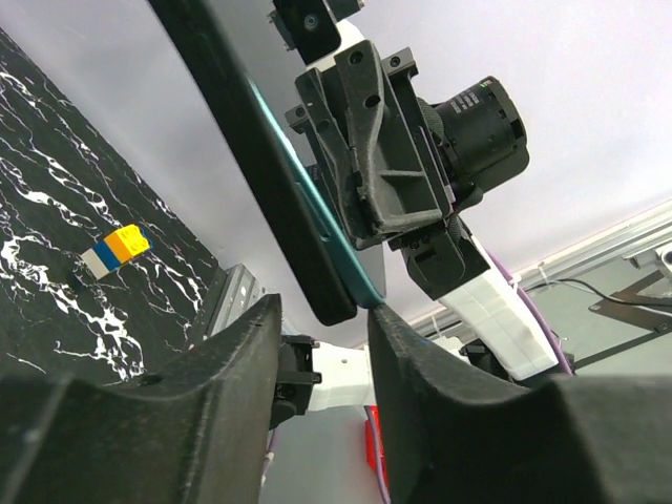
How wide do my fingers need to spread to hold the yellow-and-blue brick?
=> roughly 3.2 cm
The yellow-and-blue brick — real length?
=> roughly 6.7 cm
